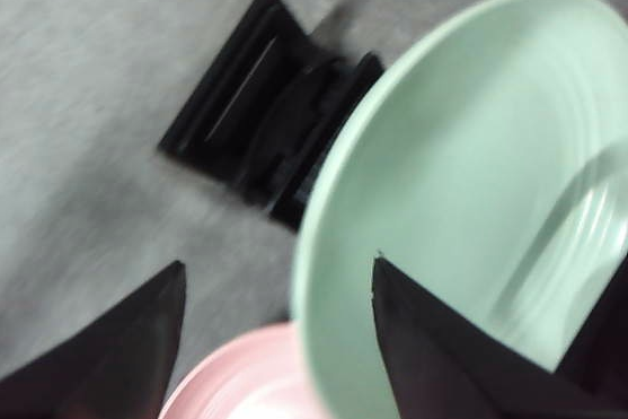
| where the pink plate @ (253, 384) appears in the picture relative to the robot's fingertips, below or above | Below. |
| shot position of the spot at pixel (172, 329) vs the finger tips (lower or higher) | Lower. |
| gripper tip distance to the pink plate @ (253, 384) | 0.228 m. |
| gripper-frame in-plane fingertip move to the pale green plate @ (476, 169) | 0.092 m to the right; 0.020 m down. |
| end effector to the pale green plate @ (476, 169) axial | 0.113 m. |
